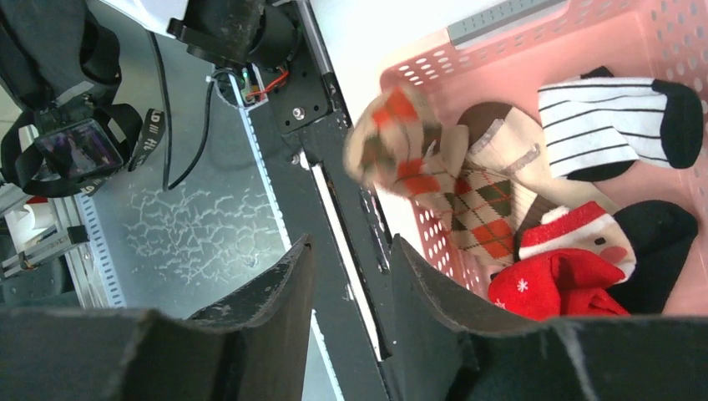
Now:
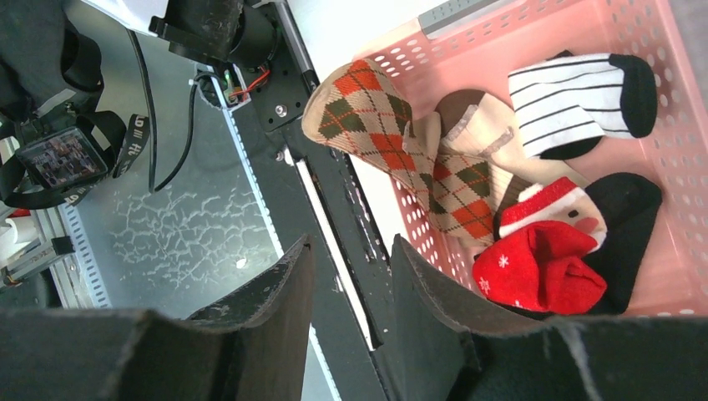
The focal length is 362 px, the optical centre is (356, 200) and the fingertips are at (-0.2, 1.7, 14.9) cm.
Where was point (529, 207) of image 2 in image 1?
[553, 230]
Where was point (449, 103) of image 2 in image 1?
[474, 115]
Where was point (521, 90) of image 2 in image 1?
[551, 106]
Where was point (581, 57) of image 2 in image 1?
[621, 79]
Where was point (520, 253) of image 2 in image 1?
[541, 279]
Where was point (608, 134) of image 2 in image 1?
[643, 160]
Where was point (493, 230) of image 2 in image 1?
[513, 251]
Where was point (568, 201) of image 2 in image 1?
[595, 228]
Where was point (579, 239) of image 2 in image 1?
[604, 269]
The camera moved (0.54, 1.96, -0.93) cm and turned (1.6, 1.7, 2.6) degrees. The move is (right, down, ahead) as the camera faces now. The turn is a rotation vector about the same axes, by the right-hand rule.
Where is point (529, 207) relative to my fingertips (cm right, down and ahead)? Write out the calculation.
Match in image 1: (553, 230)
Lens distortion: small
Without the rotation = (553, 230) rotated by (-1.6, -1.7, -2.6) degrees = (541, 231)
Shift in y = 231 - 207 = 24 px
Pixels from centre = 231 - 200 = 31 px
Depth = (focal length * move down - pixels from centre * move ahead) / shift = (362 * 1.96 - 31 * (-0.93)) / 24 = (709.52 - (-28.83)) / 24 = 738.35 / 24 = 30.8 cm
Right of the camera = (x - centre x) * depth / focal length = (529 - 356) * 30.8 / 362 = 14.7 cm
Down from the camera = (y - centre y) * depth / focal length = (207 - 200) * 30.8 / 362 = 0.6 cm
From the fingertips = (right, down, depth) - fingertips = (14.7, 0.6, 30.8) - (-0.2, 1.7, 14.9) = (14.9, -1.1, 15.9) cm
Between the fingers? no
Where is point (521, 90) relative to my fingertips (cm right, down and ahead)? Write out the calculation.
Match in image 1: (551, 106)
Lens distortion: small
Without the rotation = (551, 106) rotated by (-1.6, -1.7, -2.6) degrees = (532, 110)
Shift in y = 110 - 90 = 20 px
Pixels from centre = 110 - 200 = -90 px
Depth = (focal length * move down - pixels from centre * move ahead) / shift = (362 * 1.96 - (-90) * (-0.93)) / 20 = (709.52 - 83.7) / 20 = 625.82 / 20 = 31.3 cm
Right of the camera ≈ 14.4 cm
Down from the camera ≈ -9.6 cm
From the fingertips = (right, down, depth) - fingertips = (14.4, -9.6, 31.3) - (-0.2, 1.7, 14.9) = (14.6, -11.3, 16.4) cm
Between the fingers? no
